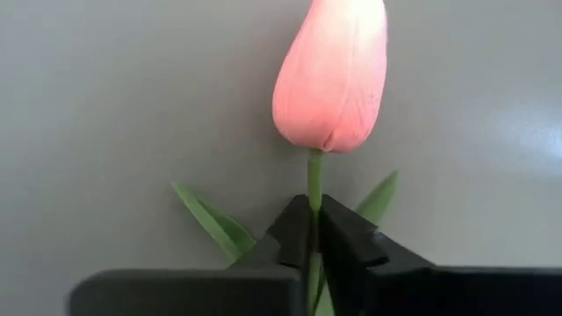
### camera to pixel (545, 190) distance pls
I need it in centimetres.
From the lens, pixel (545, 190) is about 16.1 centimetres away.

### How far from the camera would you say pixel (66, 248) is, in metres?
The estimated depth of pixel (66, 248) from the camera is 0.084 metres.

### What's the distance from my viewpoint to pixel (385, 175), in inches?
The estimated depth of pixel (385, 175) from the camera is 4.5 inches.

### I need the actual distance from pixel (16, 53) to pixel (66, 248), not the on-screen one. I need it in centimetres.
The distance from pixel (16, 53) to pixel (66, 248) is 5.5 centimetres.

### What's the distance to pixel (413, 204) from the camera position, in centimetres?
Pixel (413, 204) sits 12.3 centimetres from the camera.

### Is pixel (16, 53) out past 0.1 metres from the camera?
no

